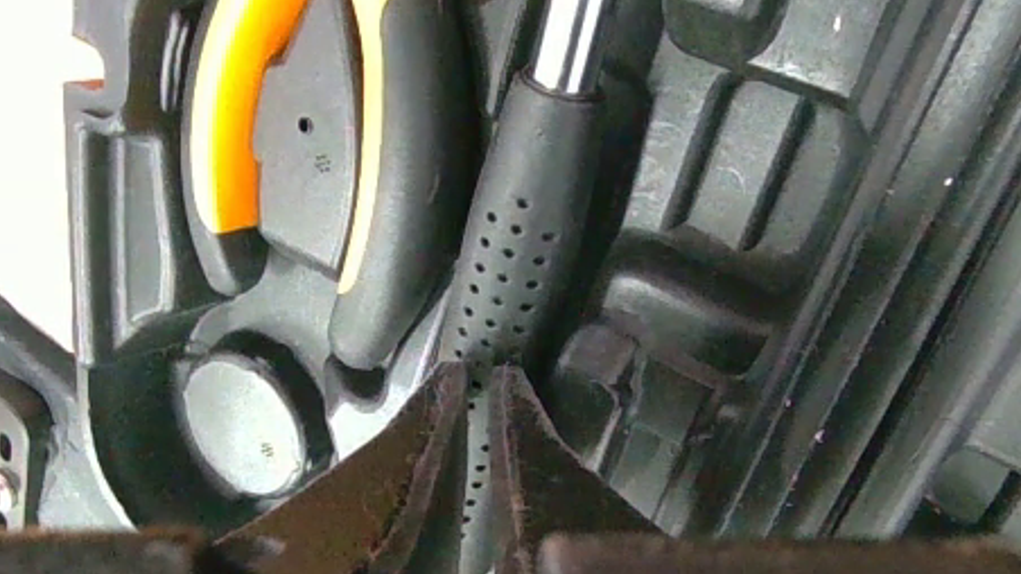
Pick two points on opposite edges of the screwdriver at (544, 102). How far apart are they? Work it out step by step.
Physical size ≈ 1.4 cm
Edges: (506, 93), (598, 116)
Size in the image = sqrt((598 - 506)^2 + (116 - 93)^2) = 95 px
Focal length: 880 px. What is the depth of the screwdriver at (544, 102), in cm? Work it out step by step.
Depth = focal length * physical size / size in the image = 880 * 1.4 / 95 = 13.0 cm
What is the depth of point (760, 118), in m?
0.133
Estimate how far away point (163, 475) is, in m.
0.211
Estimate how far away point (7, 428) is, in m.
0.267
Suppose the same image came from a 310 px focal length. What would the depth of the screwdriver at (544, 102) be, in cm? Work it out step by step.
Depth = focal length * physical size / size in the image = 310 * 1.4 / 95 = 4.6 cm
